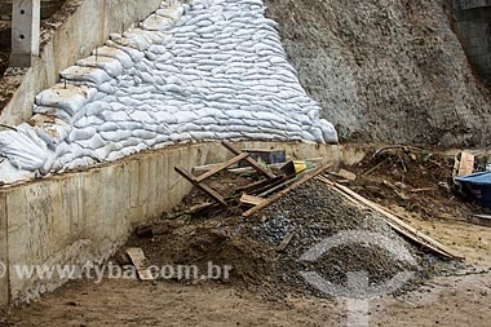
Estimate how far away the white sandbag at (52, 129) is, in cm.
485.5
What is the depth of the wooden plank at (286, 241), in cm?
512.7
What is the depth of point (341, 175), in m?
7.316
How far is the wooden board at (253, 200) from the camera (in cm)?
561.3
